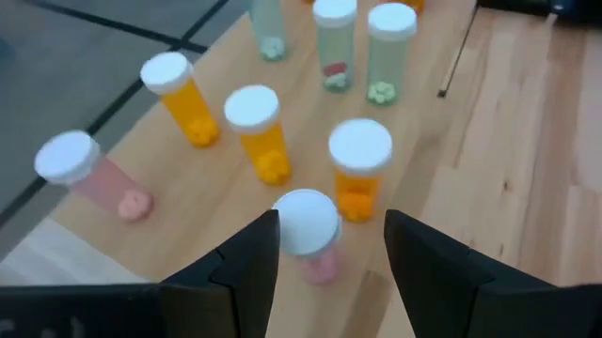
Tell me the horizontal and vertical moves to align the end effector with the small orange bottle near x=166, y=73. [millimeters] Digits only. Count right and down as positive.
[-85, -49]
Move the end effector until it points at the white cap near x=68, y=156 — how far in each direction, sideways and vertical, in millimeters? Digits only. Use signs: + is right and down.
[-121, -14]
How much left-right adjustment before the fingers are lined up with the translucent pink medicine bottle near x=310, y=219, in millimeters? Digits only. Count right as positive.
-8
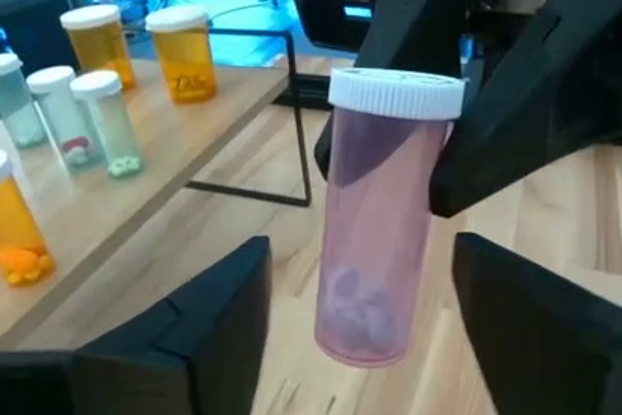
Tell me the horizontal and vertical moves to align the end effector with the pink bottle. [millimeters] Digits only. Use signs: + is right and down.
[4, -37]
